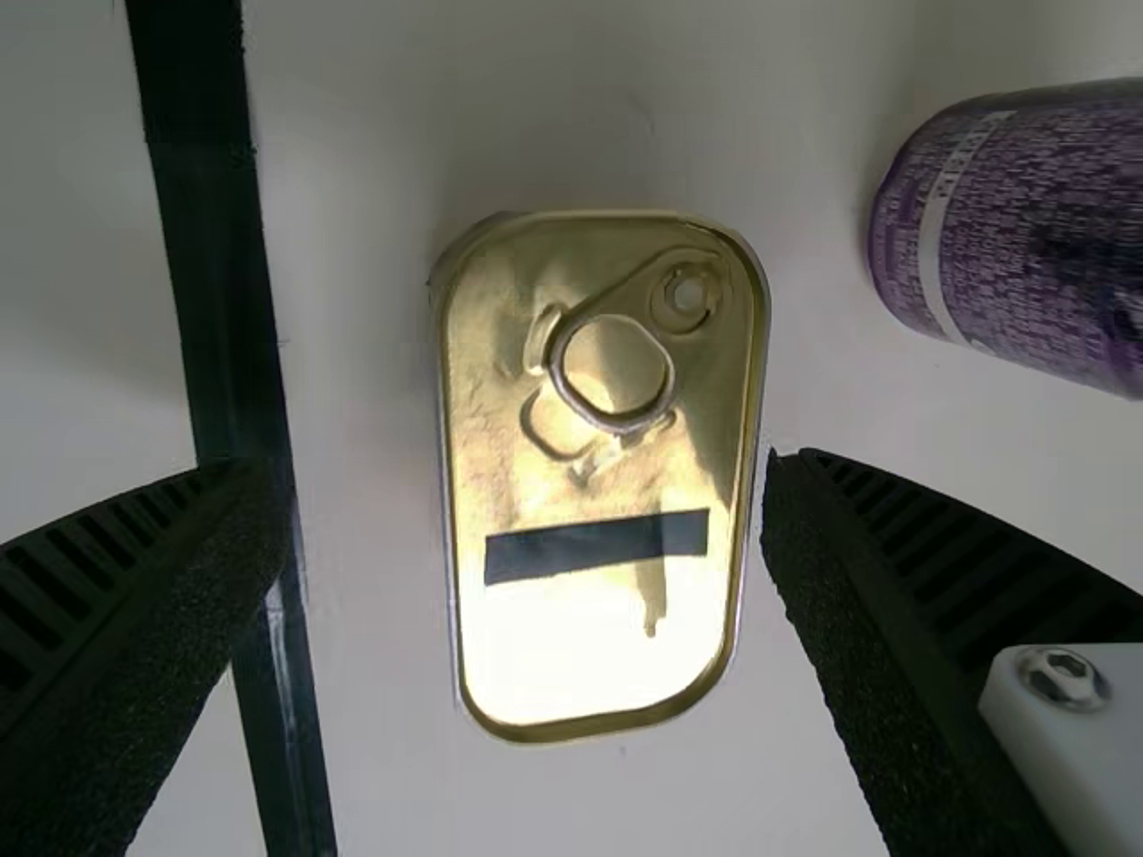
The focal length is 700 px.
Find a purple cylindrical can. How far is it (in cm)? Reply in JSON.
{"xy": [1026, 234], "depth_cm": 12.4}
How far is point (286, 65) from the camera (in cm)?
13.3
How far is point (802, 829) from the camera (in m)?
0.24
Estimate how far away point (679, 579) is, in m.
0.13
